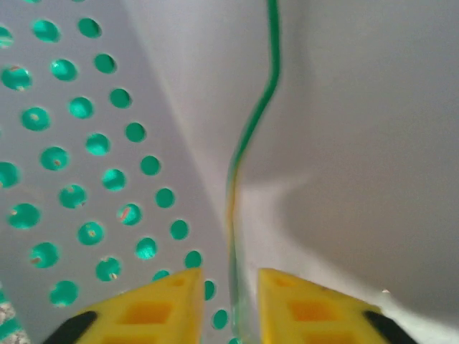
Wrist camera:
The lavender basket @ x=358, y=144 — how much sideways and how much up or down to line up? Roughly is fine.
3 cm to the right and 5 cm up, roughly.

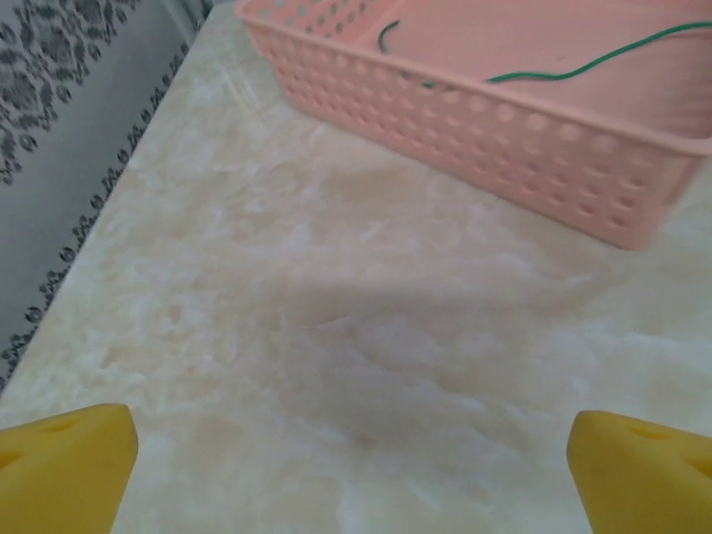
The pink basket @ x=478, y=134 — how much sideways and how much up or down to line up? Roughly is fine.
6 cm to the right and 4 cm up, roughly.

